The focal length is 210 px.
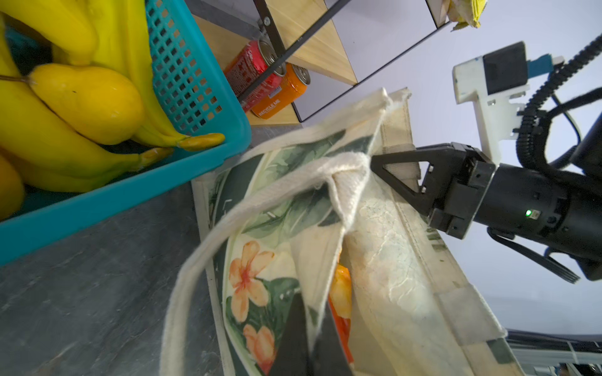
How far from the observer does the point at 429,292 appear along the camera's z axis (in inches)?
7.94

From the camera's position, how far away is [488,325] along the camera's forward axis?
17.6 cm

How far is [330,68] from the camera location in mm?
332

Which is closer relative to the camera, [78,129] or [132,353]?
[78,129]

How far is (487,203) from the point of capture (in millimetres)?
181

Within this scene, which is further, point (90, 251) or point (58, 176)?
point (90, 251)

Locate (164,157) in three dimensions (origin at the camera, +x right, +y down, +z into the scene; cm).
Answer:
(-15.3, -2.9, 23.1)

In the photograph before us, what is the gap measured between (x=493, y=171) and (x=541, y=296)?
613mm

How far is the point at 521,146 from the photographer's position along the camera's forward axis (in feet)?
0.57

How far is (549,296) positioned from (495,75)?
0.64m

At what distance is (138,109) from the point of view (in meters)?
0.18

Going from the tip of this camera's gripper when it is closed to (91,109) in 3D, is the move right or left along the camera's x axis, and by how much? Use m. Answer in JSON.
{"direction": "left", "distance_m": 0.161}

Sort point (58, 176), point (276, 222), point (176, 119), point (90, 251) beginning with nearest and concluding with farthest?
1. point (276, 222)
2. point (58, 176)
3. point (90, 251)
4. point (176, 119)

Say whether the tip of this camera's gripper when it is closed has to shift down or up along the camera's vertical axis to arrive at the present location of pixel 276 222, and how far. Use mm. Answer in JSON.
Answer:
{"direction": "up", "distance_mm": 30}

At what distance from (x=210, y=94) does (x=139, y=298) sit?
0.21 m

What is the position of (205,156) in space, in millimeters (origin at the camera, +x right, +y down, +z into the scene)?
(-89, -24, 192)

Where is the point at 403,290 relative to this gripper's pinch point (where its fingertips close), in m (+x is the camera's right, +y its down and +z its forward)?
(0.098, 0.045, 0.112)

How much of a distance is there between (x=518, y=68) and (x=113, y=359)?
397 mm

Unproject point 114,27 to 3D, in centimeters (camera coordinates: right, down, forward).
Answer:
(-18.0, -13.9, 19.9)

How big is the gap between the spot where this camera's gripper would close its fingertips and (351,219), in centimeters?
4.3

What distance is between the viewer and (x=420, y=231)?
0.23m

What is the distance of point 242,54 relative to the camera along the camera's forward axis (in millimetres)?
292

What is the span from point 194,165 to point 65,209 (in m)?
0.08

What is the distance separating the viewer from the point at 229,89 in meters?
0.24

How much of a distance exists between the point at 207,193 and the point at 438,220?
268 millimetres

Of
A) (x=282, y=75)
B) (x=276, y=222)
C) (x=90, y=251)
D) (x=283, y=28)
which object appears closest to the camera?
(x=276, y=222)

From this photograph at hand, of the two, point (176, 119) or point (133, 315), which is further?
point (176, 119)
